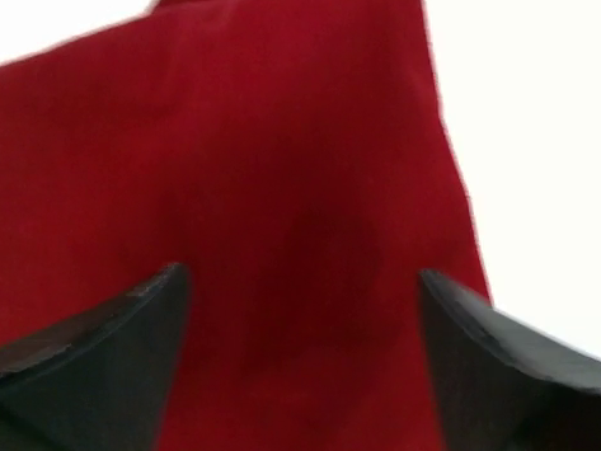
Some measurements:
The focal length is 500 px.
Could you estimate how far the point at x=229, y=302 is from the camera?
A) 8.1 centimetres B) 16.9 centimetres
B
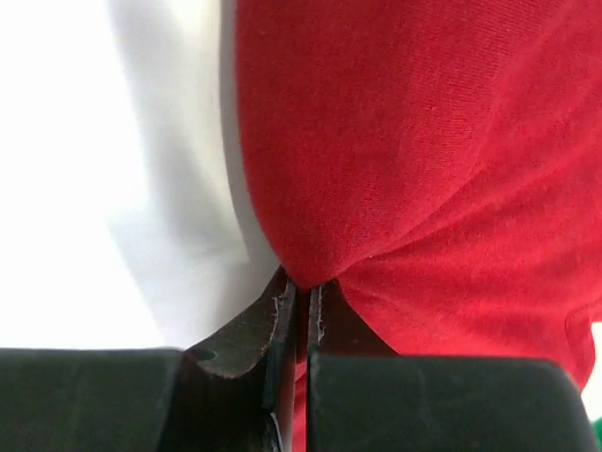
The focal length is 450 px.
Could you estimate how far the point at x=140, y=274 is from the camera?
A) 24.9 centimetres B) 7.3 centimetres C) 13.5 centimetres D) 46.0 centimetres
C
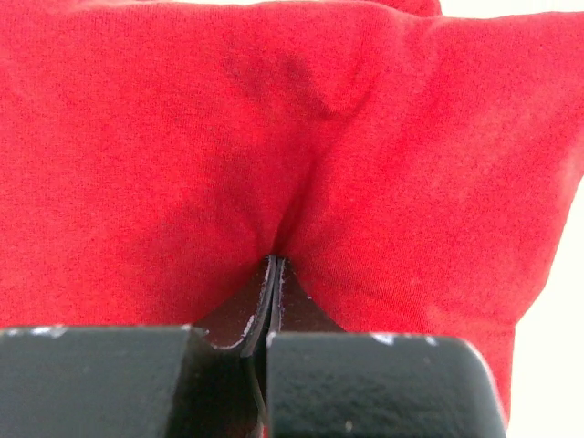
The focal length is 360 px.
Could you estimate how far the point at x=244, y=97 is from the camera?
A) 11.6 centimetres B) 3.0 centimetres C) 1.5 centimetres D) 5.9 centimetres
A
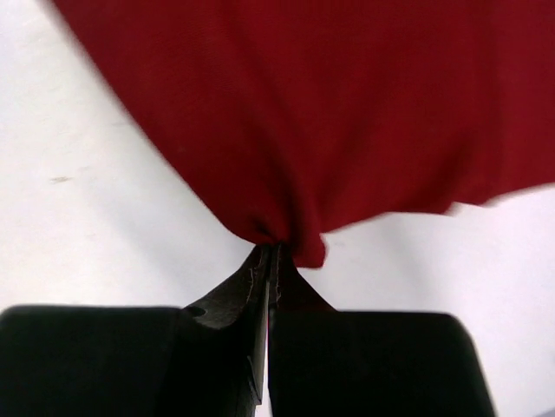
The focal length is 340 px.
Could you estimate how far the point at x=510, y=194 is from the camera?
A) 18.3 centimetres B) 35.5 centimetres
A
